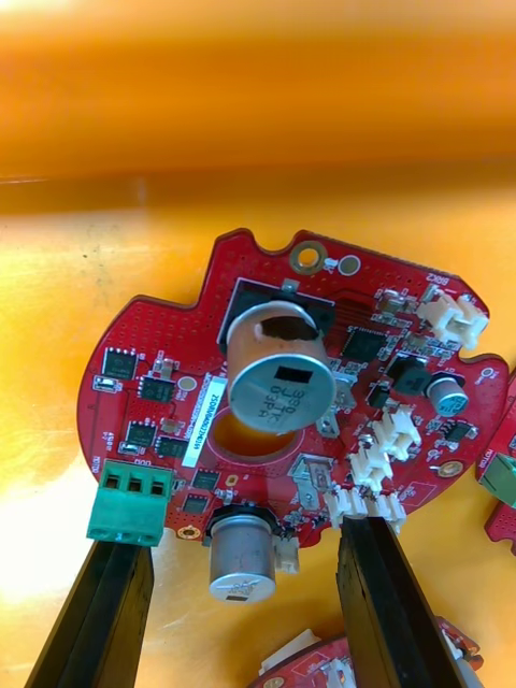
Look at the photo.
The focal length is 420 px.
[INFO] straight-line distance pixel column 52, row 169 to pixel column 178, row 146 (inches): 1.0
[INFO] pixel column 140, row 48 camera distance (inches): 3.1
[INFO] range pixel column 19, row 647 to pixel column 438, row 592 (inches): 5.1
[INFO] depth reading for pixel column 367, row 301 (inches): 3.0
[INFO] farther from viewpoint pixel column 290, row 561 vs pixel column 52, row 169: pixel column 290, row 561
[INFO] nearer of pixel column 438, row 592 and pixel column 178, row 146: pixel column 178, row 146
[INFO] pixel column 19, row 647 observed depth (inches): 4.8
